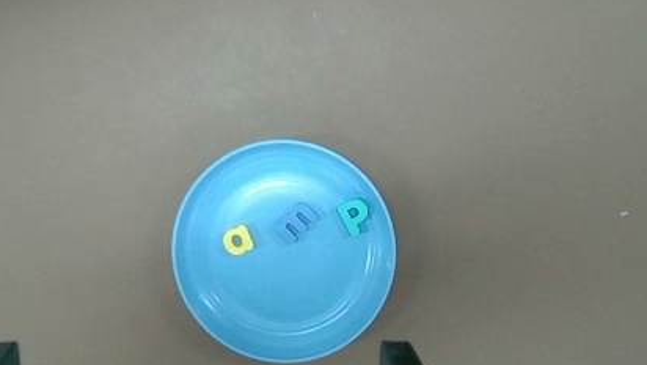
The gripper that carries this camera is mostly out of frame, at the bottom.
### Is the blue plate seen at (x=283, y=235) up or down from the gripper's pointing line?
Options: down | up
down

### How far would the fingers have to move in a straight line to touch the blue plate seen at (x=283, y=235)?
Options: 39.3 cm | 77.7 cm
39.3 cm

